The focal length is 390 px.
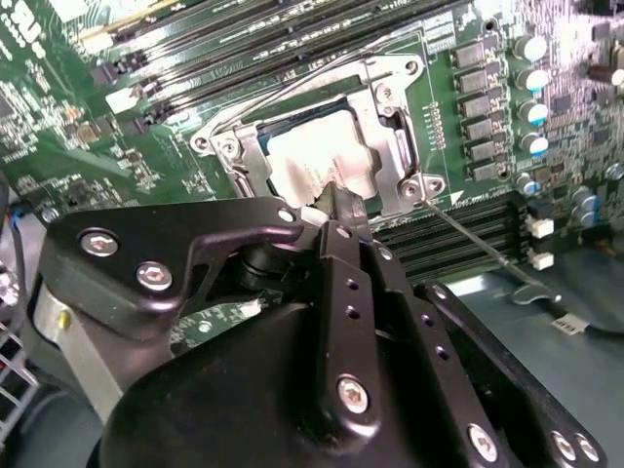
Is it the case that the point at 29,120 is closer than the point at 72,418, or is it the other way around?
the point at 29,120

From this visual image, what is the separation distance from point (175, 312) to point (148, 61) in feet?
0.386

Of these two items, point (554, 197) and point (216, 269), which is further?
point (554, 197)

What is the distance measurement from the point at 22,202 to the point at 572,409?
0.830 feet

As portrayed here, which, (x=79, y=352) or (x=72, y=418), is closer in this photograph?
(x=79, y=352)

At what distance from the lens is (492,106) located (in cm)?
16.3

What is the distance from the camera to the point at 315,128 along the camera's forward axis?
15.9 centimetres

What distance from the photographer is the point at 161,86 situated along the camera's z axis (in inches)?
6.04

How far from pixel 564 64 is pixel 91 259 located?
0.181 m

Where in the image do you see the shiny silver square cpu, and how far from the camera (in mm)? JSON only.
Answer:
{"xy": [310, 164], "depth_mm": 168}

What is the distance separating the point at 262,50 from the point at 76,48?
0.073 metres

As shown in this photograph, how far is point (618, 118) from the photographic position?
0.167 metres

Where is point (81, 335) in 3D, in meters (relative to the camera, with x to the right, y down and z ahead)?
(-0.040, 0.018, 0.067)

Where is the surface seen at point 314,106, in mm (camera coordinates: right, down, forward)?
(2, -49, 152)

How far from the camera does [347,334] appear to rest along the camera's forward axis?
7.4 centimetres

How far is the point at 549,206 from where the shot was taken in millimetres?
171

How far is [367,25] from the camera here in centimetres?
14.5

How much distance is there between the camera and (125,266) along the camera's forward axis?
69 millimetres
